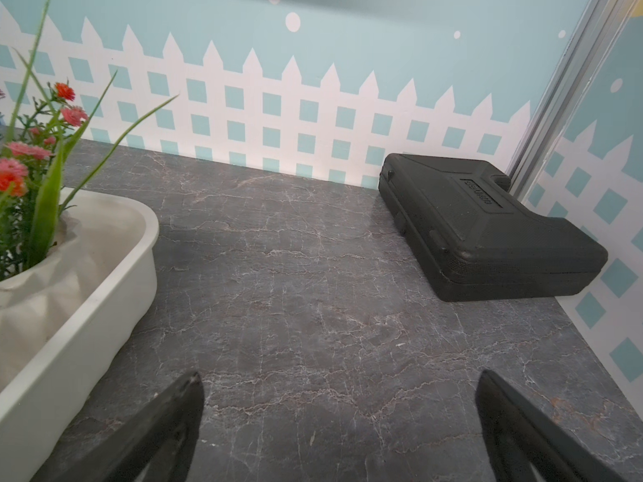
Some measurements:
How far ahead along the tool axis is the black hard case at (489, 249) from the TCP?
about 0.168 m
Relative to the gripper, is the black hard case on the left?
no
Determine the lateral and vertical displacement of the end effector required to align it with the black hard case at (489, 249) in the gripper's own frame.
0.138 m to the right and 0.040 m down
